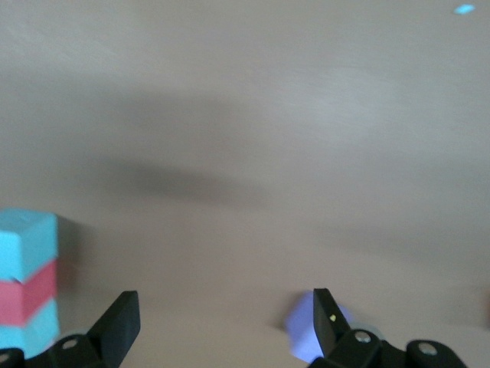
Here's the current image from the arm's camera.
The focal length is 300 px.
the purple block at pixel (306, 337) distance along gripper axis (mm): 167
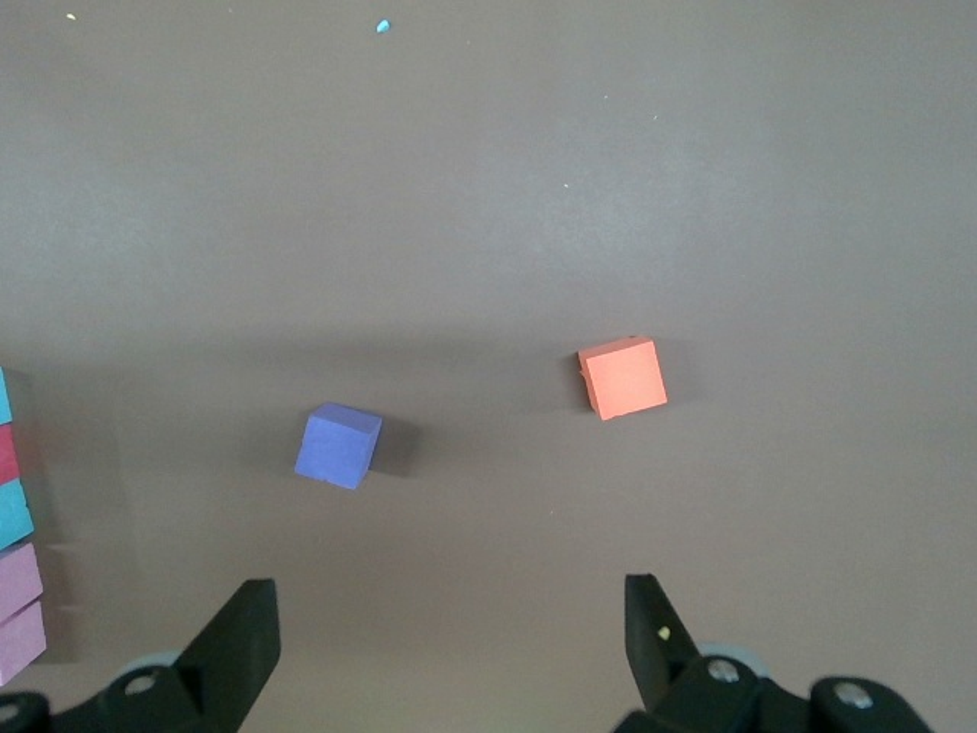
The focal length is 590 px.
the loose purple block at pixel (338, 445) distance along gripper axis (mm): 381
